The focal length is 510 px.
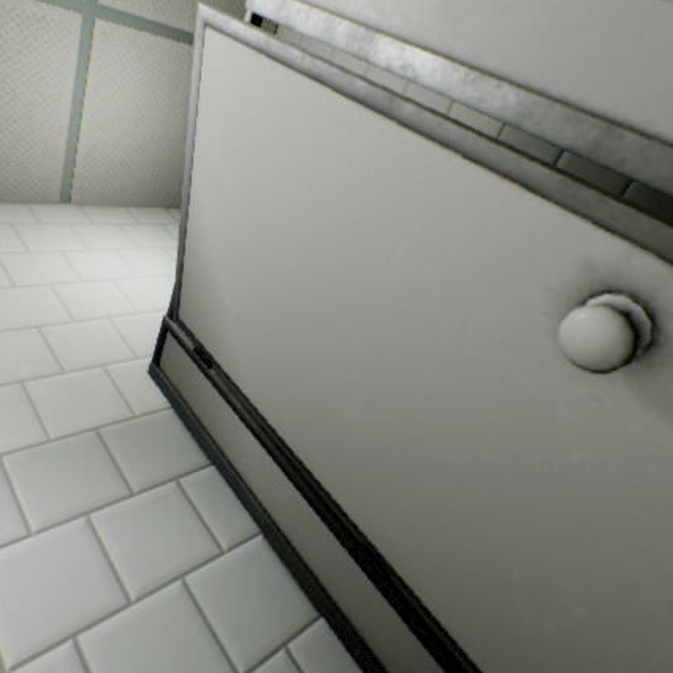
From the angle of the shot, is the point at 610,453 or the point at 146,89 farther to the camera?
the point at 146,89

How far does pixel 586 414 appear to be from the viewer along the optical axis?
681 millimetres

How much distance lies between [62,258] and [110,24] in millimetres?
1041

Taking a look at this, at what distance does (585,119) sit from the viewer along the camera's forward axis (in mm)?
703

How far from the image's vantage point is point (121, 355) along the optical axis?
1716mm

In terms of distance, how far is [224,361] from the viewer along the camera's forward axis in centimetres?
135

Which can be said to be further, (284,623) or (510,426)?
(284,623)

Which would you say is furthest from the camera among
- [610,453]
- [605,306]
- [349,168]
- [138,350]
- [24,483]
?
[138,350]

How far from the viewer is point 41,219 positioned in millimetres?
2220

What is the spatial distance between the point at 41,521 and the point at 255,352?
64 centimetres

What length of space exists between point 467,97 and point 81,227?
207 centimetres

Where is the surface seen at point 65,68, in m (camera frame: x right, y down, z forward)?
(-1.17, -1.16, 2.04)

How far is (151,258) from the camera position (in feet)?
7.59

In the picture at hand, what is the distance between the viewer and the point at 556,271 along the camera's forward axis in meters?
0.65

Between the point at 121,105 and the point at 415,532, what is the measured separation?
2299 millimetres

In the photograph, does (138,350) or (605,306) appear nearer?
(605,306)

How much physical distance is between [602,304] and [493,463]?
1.02 feet

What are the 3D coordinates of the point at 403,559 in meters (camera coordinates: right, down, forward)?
(0.13, 0.44, 1.04)

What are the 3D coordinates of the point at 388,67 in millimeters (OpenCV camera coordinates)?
(90, -480, 881)

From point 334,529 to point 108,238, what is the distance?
1.82 meters

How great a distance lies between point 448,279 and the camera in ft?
2.51

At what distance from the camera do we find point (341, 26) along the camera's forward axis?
36.7 inches

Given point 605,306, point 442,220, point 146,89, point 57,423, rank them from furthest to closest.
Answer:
point 146,89, point 57,423, point 442,220, point 605,306
